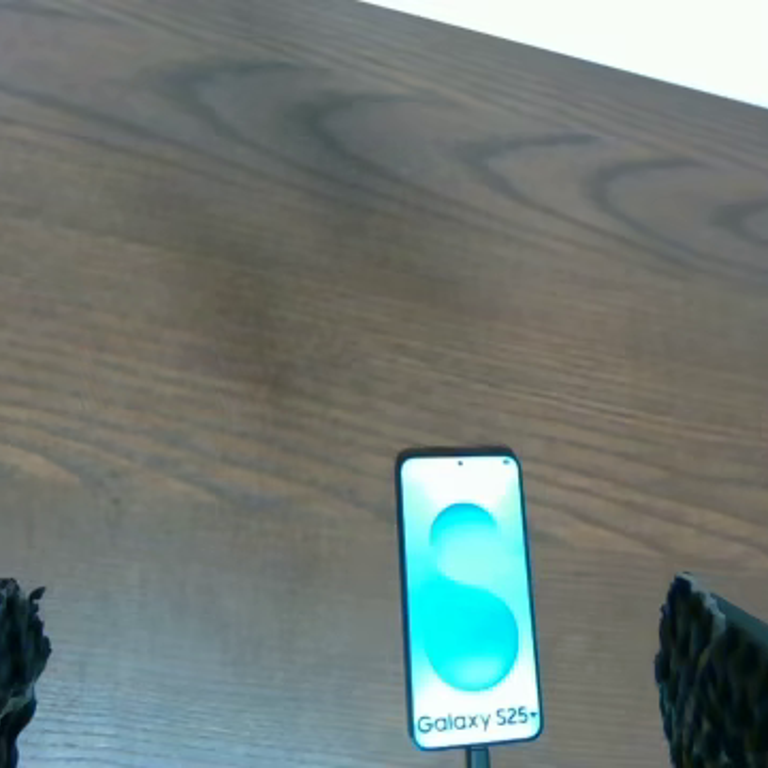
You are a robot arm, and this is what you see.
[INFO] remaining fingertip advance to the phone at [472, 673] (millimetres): 200
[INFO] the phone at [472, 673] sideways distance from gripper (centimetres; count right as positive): +6.3
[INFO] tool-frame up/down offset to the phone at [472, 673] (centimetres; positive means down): +23.6
